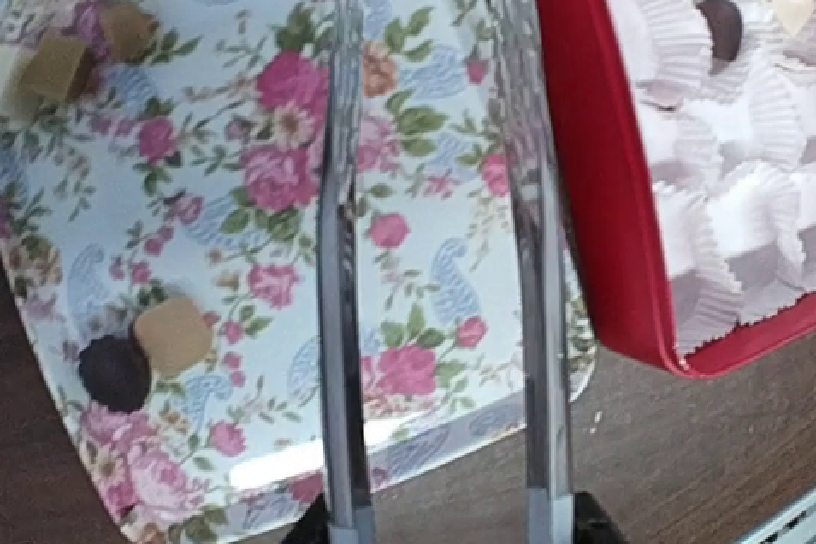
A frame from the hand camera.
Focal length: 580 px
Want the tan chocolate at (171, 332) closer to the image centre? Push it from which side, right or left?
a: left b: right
a: left

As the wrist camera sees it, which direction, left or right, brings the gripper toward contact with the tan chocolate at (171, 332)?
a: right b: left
b: left

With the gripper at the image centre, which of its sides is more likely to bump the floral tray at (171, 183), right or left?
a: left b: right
a: left

